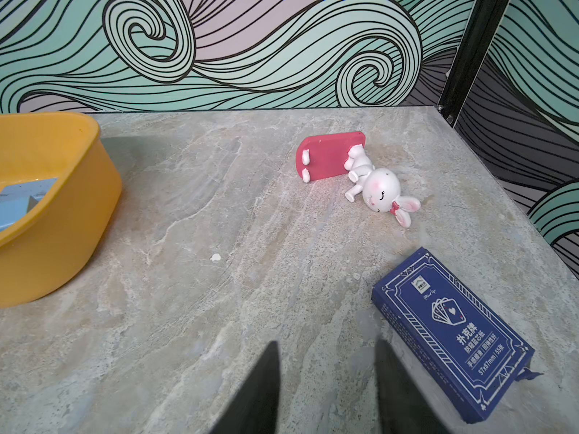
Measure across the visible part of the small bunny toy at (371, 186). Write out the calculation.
True span ~ 9.6 cm
Endpoints: (344, 163), (410, 220)
Span in the image = sqrt((410 - 344)**2 + (220 - 163)**2) = 87 px
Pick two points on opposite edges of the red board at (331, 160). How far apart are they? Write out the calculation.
True span ~ 5.0 cm
Endpoints: (328, 134), (333, 176)
Span in the image = sqrt((333 - 328)**2 + (176 - 134)**2) = 42 px
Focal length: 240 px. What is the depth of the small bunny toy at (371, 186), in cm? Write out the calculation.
Depth = focal length * true span / span in the image = 240 * 9.6 / 87 = 26.5 cm
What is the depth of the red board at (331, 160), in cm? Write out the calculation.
Depth = focal length * true span / span in the image = 240 * 5.0 / 42 = 28.6 cm
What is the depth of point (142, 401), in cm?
14.7
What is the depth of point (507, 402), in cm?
16.1
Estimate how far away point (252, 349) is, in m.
0.170
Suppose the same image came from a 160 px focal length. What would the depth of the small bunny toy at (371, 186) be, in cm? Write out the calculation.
Depth = focal length * true span / span in the image = 160 * 9.6 / 87 = 17.7 cm
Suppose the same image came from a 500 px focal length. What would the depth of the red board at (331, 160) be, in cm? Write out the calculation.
Depth = focal length * true span / span in the image = 500 * 5.0 / 42 = 59.5 cm
